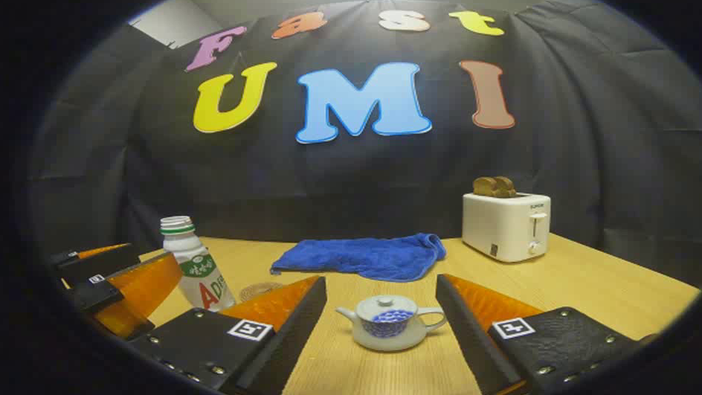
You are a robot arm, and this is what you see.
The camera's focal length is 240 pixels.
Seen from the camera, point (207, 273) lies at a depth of 19 cm.
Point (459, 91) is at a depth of 58 cm.
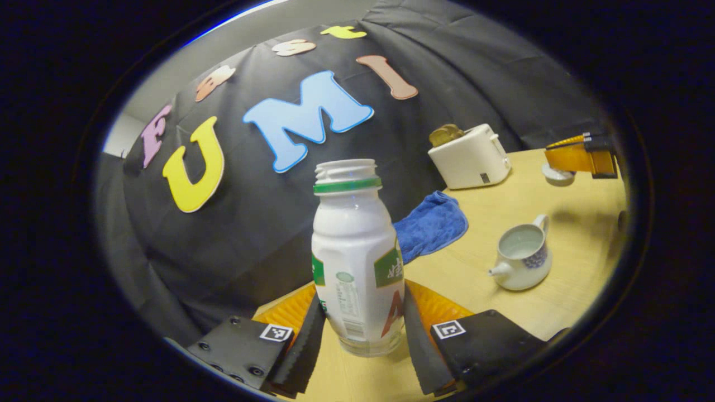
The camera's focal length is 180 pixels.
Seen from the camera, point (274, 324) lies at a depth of 7 cm.
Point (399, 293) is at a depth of 10 cm.
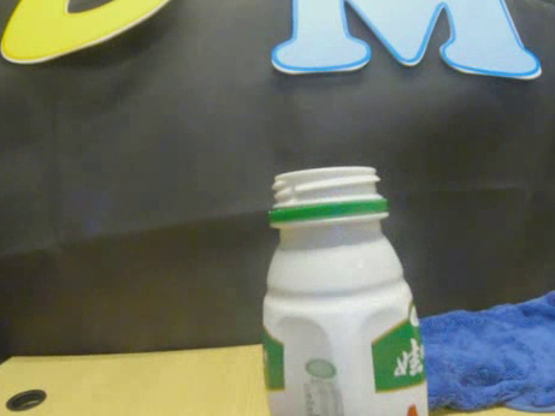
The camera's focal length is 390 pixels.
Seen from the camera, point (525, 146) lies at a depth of 44 cm.
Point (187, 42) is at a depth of 43 cm.
